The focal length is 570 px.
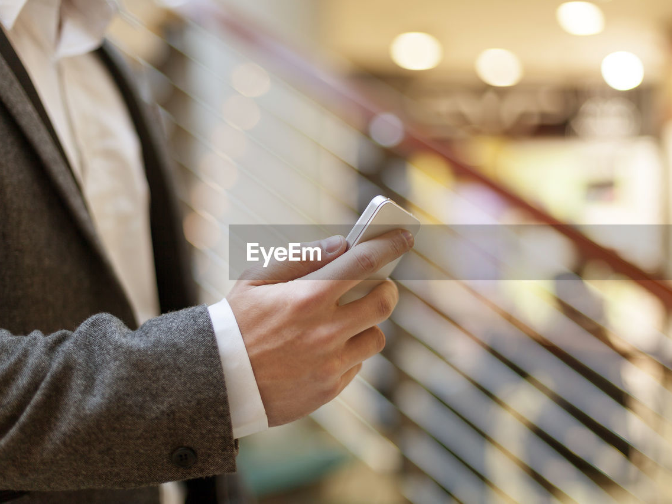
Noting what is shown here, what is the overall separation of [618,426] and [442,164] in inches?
72.8

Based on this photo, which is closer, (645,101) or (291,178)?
(291,178)

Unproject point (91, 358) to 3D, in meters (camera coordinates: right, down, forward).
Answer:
(-0.20, 0.09, 0.48)

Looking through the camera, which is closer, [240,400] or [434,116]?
[240,400]

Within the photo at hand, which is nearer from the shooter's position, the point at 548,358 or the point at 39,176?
the point at 39,176

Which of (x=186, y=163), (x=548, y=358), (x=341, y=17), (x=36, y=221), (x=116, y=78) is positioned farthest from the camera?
(x=341, y=17)

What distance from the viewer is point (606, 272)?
1.20 metres

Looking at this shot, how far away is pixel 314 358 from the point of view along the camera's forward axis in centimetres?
49

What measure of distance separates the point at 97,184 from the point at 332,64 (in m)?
2.73

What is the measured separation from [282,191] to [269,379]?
2497 millimetres

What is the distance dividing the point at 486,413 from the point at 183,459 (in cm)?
245

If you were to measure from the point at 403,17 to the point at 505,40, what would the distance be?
108 centimetres

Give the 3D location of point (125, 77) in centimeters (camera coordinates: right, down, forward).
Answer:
(-34, -28, 94)

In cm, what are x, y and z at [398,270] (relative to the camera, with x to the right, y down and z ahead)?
(23, 7, 212)

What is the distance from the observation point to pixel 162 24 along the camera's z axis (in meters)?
2.01

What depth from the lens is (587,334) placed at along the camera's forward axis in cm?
294

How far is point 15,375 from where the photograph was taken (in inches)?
18.7

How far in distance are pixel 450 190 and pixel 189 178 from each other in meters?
1.22

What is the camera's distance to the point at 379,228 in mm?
512

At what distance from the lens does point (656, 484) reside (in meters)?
2.59

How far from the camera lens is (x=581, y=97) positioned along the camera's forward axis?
5.79m

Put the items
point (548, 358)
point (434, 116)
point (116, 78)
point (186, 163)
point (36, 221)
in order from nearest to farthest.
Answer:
point (36, 221)
point (116, 78)
point (186, 163)
point (548, 358)
point (434, 116)

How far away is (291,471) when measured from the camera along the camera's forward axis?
6.16 feet
